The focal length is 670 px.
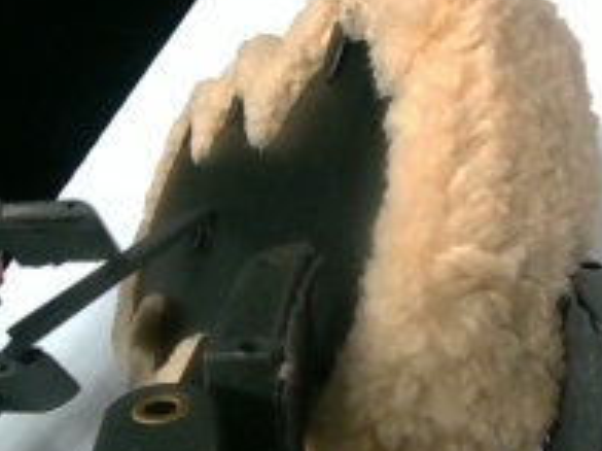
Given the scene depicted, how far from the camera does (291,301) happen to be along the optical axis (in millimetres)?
88

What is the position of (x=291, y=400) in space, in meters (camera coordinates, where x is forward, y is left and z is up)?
(0.079, 0.001, -0.021)

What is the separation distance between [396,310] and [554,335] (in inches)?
0.84

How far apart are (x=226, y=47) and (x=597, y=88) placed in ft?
1.111

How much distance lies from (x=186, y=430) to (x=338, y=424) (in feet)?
0.104

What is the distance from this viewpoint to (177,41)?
61.2 centimetres

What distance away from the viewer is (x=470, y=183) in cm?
8.9

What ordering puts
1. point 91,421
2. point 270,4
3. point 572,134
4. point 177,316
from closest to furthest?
point 572,134 < point 177,316 < point 91,421 < point 270,4

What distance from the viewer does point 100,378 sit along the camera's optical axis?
1.151 ft

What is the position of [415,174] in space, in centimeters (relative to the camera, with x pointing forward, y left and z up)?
(9.4, -1.6, 0.7)

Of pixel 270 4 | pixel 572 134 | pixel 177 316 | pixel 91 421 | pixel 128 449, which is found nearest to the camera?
pixel 128 449

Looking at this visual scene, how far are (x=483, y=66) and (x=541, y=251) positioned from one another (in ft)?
0.088

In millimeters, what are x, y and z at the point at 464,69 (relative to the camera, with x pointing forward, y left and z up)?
(94, -23, 22)

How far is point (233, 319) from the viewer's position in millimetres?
83

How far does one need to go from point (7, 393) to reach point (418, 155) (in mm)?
153

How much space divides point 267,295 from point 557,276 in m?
0.039

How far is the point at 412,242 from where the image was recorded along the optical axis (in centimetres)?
9.2

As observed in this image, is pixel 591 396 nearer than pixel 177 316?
Yes

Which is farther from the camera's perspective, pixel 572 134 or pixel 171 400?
pixel 572 134

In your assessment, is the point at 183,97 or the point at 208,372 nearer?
the point at 208,372

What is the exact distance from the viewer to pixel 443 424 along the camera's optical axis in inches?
3.39

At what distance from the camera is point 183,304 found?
0.699 ft

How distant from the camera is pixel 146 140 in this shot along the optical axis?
516mm
